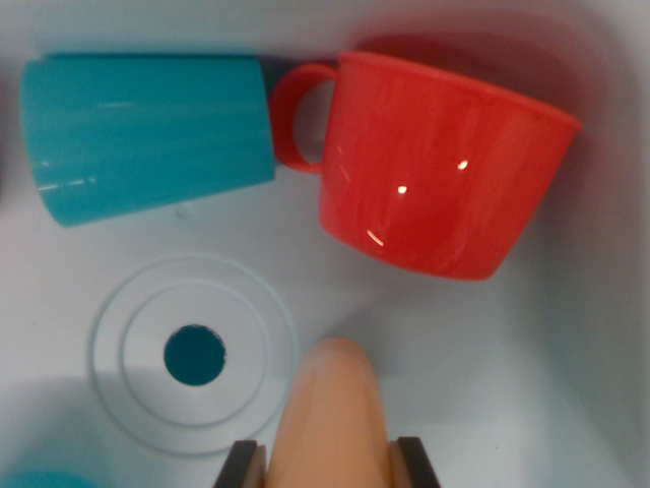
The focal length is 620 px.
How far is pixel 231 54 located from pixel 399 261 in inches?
2.61

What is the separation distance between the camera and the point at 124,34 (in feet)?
0.455

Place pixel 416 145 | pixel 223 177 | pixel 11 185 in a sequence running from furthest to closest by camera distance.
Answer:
1. pixel 11 185
2. pixel 223 177
3. pixel 416 145

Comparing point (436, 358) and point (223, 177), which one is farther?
point (436, 358)

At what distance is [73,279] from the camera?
0.584 feet

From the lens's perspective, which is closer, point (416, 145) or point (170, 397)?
point (416, 145)

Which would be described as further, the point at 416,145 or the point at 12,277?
the point at 12,277

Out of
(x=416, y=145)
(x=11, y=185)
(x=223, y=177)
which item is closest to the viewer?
(x=416, y=145)

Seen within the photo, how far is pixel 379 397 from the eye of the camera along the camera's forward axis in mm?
181

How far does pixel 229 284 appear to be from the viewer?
0.181 metres

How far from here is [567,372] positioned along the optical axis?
160 mm

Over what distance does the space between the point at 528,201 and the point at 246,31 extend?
74 millimetres

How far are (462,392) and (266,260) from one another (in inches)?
2.77

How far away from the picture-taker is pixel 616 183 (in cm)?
13.3

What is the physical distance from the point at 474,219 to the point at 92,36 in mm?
94

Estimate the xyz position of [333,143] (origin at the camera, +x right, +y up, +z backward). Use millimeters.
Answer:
(1, 25, -146)

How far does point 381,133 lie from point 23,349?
4.73 inches

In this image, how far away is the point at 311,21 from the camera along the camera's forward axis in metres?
0.136

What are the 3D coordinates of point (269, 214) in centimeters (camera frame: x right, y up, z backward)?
(-1.7, 1.1, -17.9)

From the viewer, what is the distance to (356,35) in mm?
144

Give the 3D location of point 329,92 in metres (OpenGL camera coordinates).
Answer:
(0.000, 0.044, -0.171)

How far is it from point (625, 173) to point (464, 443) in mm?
95

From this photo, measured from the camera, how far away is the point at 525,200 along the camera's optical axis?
13.8cm
